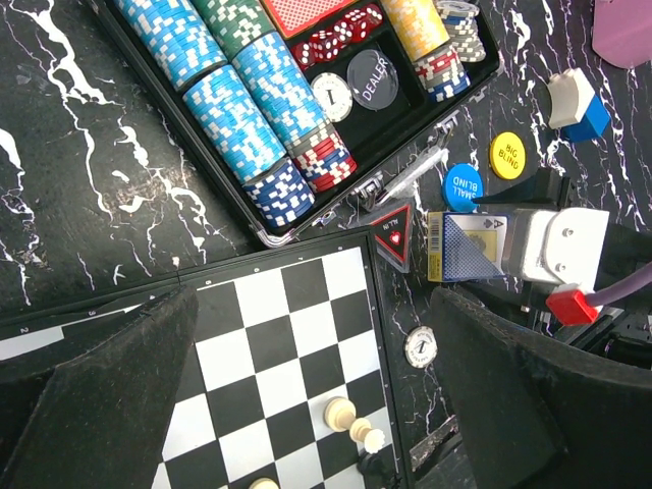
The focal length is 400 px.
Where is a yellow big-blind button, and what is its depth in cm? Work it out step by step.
Location: (507, 150)
Edges: (507, 132), (507, 178)
Size in pixels = 178 - 132 = 46 px
Physical size ≈ 4.9 cm
Distance from the camera = focal length × physical size / size in pixels = 400 × 4.9 / 46 = 42.6 cm
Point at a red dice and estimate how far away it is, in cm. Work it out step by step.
Location: (304, 55)
Edges: (298, 43), (310, 67)
Size in pixels = √((310 - 298)² + (67 - 43)²) = 27 px
Physical size ≈ 1.9 cm
Distance from the camera = focal length × physical size / size in pixels = 400 × 1.9 / 27 = 28.1 cm
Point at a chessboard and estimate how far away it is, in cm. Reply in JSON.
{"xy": [288, 333], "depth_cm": 30.2}
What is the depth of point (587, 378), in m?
0.07
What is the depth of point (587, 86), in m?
0.44
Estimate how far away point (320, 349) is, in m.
0.32
